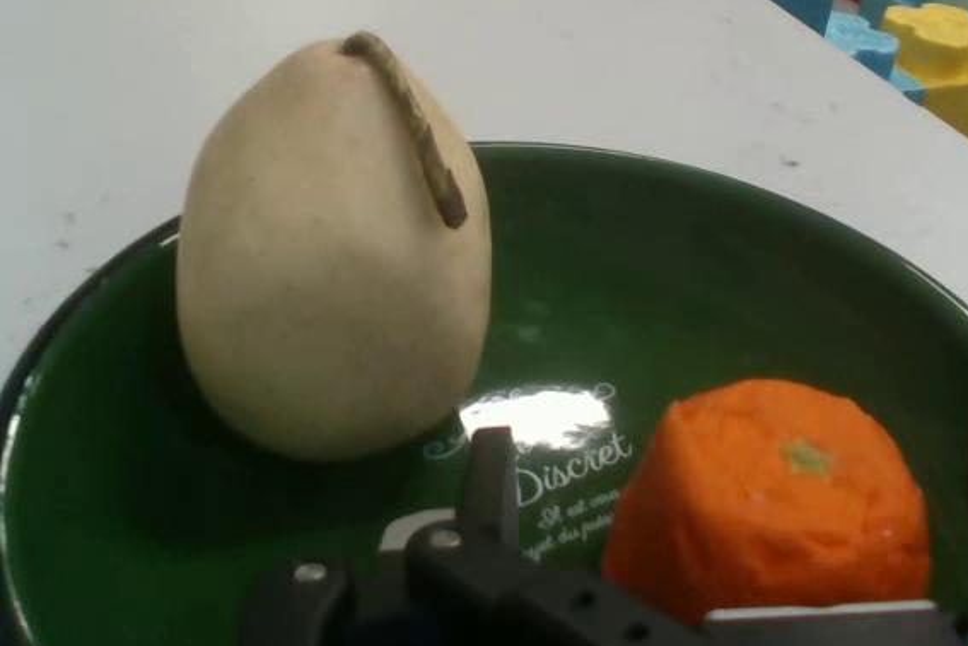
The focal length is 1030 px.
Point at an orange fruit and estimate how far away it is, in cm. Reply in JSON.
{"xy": [774, 496], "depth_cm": 17.3}
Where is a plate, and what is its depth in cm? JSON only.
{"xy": [733, 287], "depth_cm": 29.2}
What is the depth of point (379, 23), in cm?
45.4
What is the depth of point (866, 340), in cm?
26.9
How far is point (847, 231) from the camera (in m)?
0.285
